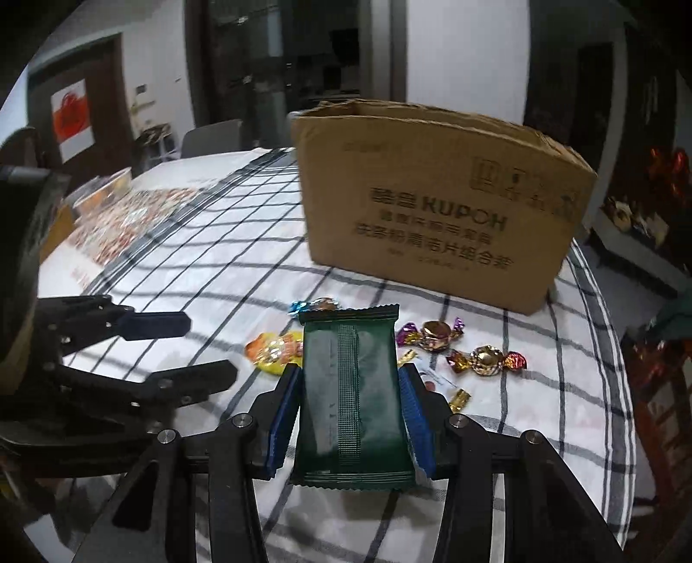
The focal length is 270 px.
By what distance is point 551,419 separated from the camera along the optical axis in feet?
0.476

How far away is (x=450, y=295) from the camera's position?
24.0 centimetres

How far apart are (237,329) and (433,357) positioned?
0.165 meters

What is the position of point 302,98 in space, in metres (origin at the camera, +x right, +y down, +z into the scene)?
(-0.642, -2.684, 2.802)

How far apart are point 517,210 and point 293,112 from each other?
803mm

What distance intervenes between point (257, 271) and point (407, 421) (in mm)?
230

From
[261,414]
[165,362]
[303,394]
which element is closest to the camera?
[261,414]

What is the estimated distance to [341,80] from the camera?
2801mm

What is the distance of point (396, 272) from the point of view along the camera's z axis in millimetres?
245

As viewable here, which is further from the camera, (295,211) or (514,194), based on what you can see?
(295,211)

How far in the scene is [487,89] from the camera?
0.849 metres

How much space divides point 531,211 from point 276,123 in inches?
72.65

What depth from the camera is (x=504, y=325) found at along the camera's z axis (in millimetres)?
212

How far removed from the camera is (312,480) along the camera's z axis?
88 millimetres

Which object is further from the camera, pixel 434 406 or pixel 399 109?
pixel 399 109

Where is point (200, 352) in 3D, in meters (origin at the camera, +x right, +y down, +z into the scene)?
(-0.129, 0.046, 0.201)

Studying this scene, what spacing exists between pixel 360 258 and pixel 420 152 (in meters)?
0.118

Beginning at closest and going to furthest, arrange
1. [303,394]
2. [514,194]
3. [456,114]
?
1. [303,394]
2. [514,194]
3. [456,114]

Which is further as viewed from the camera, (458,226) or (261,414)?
(458,226)

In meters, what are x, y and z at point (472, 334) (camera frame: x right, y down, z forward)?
(0.104, 0.030, 0.208)

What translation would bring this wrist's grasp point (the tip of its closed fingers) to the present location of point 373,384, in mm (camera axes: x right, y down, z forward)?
(9, 2, -15)

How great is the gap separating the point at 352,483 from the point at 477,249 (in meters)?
0.183

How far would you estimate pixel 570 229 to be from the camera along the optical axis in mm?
143

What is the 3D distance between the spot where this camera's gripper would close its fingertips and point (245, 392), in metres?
0.097

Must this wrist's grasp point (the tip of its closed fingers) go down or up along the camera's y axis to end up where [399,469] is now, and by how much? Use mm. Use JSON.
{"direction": "down", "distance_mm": 34}

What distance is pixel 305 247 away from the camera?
302 millimetres

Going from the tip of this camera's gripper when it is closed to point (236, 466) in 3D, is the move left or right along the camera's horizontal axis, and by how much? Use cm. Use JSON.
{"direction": "left", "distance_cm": 3.1}
